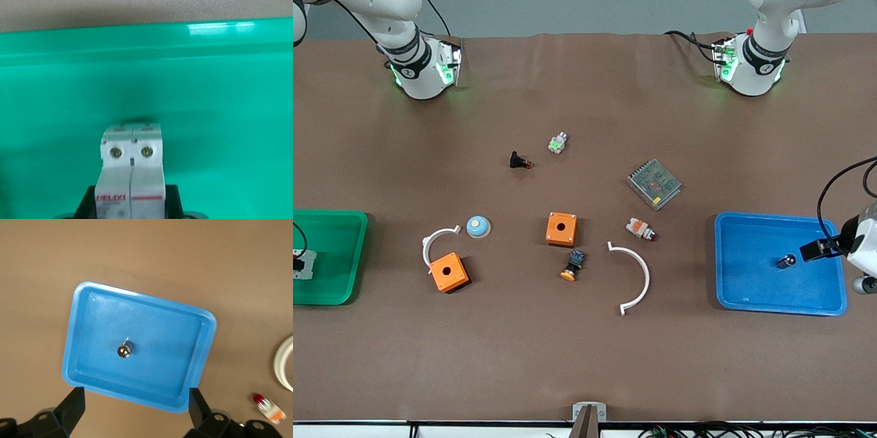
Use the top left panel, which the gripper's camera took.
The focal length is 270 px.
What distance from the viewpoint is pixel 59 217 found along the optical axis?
4.98 inches

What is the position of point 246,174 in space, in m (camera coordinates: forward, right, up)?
(0.223, 0.082, -0.053)

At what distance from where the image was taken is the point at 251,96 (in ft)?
0.660

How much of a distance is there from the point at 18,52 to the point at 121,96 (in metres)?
0.075

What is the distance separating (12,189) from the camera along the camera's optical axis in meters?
0.229

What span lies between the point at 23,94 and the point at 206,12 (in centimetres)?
14.3

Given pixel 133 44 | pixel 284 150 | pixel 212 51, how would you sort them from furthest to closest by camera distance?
pixel 284 150 > pixel 212 51 > pixel 133 44

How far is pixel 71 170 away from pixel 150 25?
0.435 ft

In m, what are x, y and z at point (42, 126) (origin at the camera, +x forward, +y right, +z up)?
(0.210, -0.079, -0.013)

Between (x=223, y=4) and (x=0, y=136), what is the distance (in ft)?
0.626

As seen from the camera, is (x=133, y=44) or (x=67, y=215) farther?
(x=133, y=44)

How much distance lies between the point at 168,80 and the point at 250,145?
8.4 centimetres

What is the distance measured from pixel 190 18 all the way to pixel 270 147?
0.119 meters

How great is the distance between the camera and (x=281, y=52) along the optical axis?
0.624 feet

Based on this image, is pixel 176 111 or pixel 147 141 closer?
pixel 147 141

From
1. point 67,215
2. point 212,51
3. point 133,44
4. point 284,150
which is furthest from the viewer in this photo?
point 284,150

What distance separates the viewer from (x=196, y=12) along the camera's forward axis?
0.181m

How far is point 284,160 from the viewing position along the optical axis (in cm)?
21.9

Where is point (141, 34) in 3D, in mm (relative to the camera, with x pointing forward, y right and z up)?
(162, -3, 45)

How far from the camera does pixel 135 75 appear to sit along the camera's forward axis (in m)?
0.197

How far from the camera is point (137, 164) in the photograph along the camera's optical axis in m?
0.169

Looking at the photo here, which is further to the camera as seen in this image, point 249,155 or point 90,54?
point 249,155

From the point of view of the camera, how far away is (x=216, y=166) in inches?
8.71
